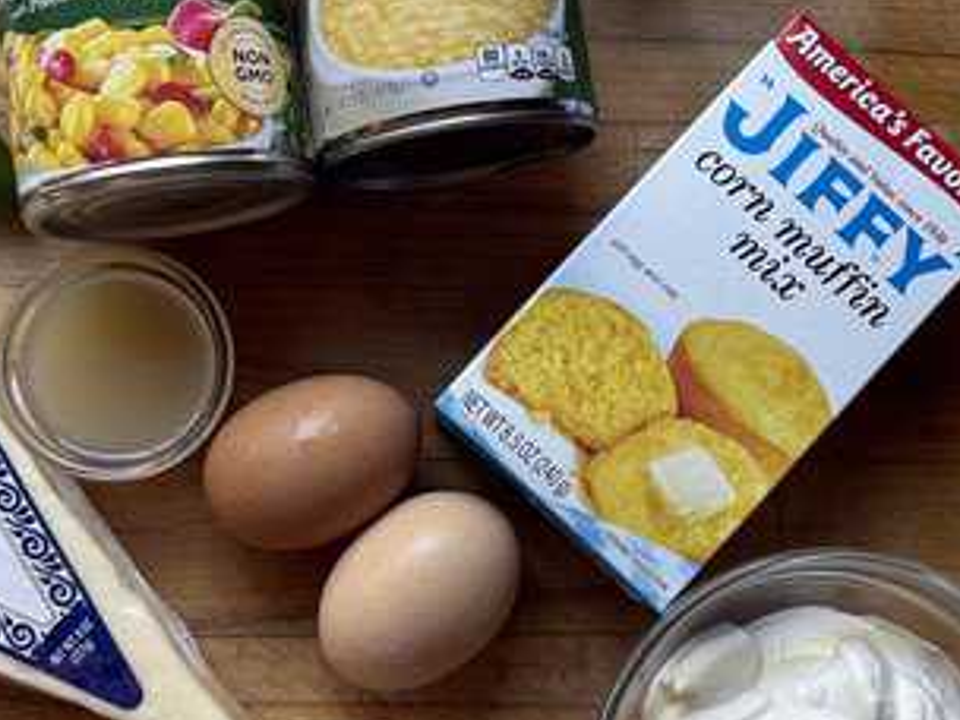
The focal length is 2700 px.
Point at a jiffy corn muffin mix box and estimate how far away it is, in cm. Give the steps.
Location: (727, 311)
Edge pixels: (544, 506), (911, 108)
Span in pixels = √((911 − 544)² + (506 − 108)²) = 541 px
Actual span ≈ 13.4 cm
Distance from the camera = focal length × actual span ÷ span in pixels = 2700 × 13.4 ÷ 541 = 66.9 cm
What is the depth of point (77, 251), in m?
0.704
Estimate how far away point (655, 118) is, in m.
0.709
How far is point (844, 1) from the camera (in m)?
0.715
